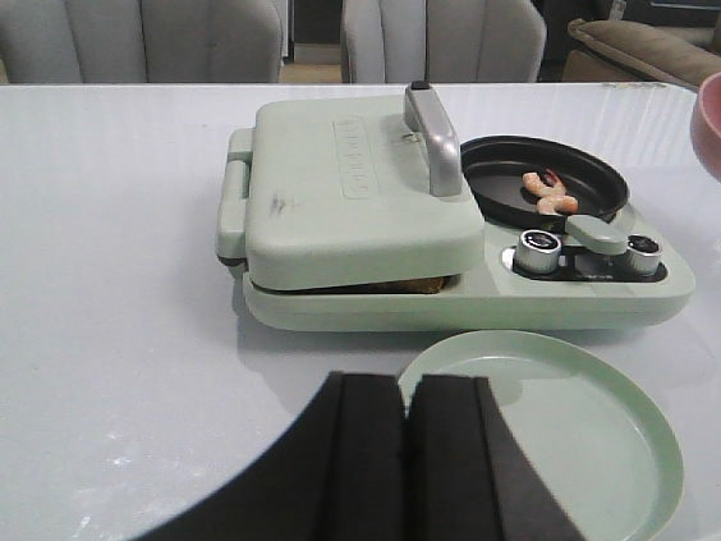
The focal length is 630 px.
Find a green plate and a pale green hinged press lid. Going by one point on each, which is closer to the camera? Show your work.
Green plate: pixel (592, 434), depth: about 41.6 cm
Pale green hinged press lid: pixel (348, 173), depth: about 46.8 cm
Compare the depths: 41.6 < 46.8
Closer: green plate
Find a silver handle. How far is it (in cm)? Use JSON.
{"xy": [425, 115], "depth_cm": 46.3}
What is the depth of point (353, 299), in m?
0.417
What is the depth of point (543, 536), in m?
0.074
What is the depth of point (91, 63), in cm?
116.5
